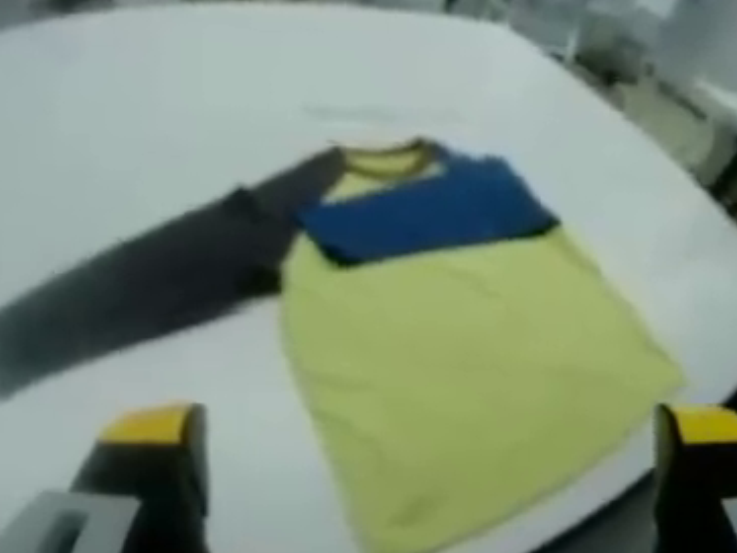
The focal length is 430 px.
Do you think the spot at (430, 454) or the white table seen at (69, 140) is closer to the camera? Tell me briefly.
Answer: The spot at (430, 454) sits closer.
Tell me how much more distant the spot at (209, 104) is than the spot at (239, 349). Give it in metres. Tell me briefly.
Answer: Close to 0.222 meters.
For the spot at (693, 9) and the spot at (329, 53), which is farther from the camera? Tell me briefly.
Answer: That's the spot at (693, 9).
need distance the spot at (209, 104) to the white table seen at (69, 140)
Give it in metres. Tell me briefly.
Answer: I'd say 0.214 meters.
